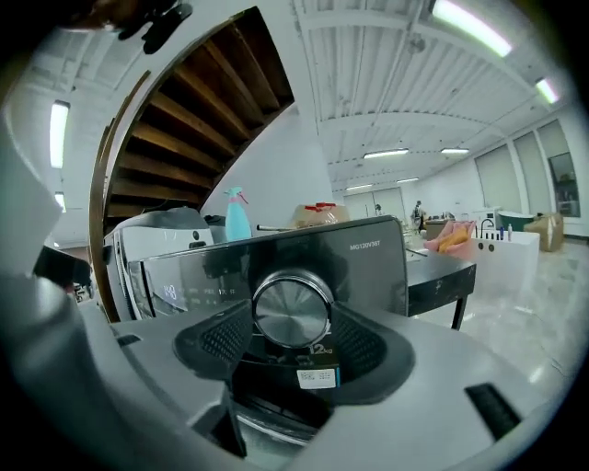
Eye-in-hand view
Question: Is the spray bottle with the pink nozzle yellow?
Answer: No, the body of the spray bottle is light blue rather than yellow.

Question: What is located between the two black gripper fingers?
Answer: A round metallic knob on a dark appliance panel is located between the two gripper fingers.

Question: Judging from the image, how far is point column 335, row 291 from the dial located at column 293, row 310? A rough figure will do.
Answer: 4 centimetres.

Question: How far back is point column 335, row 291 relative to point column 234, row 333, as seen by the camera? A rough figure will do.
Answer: 4 centimetres.

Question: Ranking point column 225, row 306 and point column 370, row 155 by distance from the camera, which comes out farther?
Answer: Point column 370, row 155.

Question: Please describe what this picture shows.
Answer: The picture shows a wide-angle view of a gripper positioned at the front of a dark appliance control panel in a bright white room, with a wooden staircase at the upper left and tables in the background.

